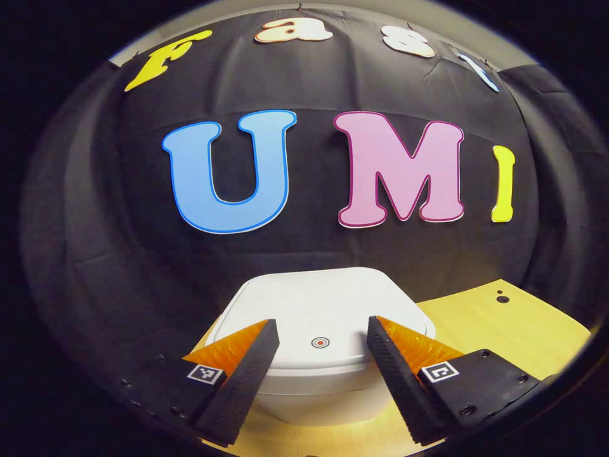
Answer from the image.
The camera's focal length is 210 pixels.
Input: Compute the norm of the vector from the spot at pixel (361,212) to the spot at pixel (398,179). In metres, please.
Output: 0.123 m or so.
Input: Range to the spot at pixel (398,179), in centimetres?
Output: 40.7 cm.
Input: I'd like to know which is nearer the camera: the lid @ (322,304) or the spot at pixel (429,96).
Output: That's the lid @ (322,304).
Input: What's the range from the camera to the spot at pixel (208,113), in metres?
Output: I'd say 0.354 m.
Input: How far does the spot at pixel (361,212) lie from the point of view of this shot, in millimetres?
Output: Around 434 mm.
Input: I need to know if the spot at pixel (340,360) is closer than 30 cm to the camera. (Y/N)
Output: Y
